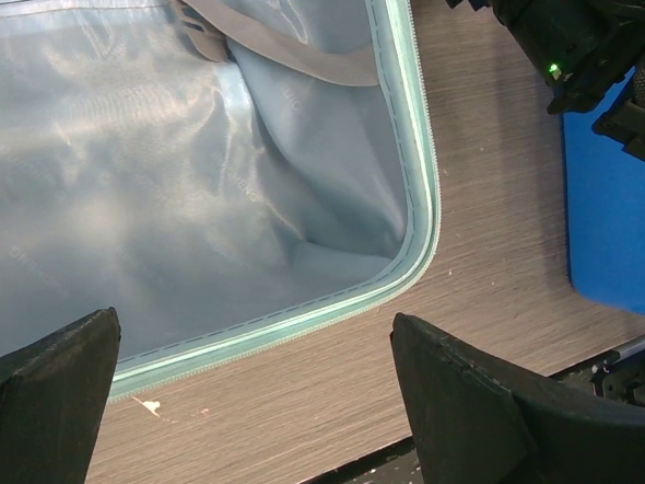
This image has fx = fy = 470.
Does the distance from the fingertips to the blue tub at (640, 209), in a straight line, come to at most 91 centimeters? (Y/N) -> Y.
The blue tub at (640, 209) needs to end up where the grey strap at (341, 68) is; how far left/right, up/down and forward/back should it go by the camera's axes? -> Left: 25.4 centimeters; up: 7.0 centimeters; back: 9.9 centimeters.
